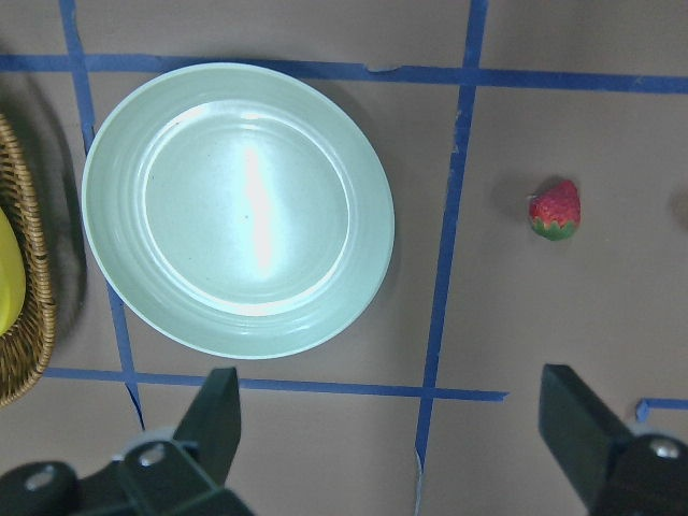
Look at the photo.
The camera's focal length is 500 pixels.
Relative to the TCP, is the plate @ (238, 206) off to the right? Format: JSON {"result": false}
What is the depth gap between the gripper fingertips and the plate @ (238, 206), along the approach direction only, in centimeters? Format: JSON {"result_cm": 18.2}
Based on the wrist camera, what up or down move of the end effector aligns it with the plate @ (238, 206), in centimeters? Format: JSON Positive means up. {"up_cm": 3.4}
